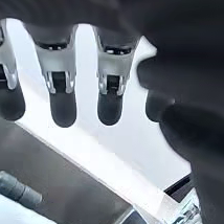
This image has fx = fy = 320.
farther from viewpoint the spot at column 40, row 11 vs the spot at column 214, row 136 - The spot at column 40, row 11.
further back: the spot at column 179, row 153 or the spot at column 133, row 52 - The spot at column 133, row 52.
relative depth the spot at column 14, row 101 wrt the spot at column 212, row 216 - 107mm.
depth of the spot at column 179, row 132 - 67mm.
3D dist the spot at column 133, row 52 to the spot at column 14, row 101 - 68mm.
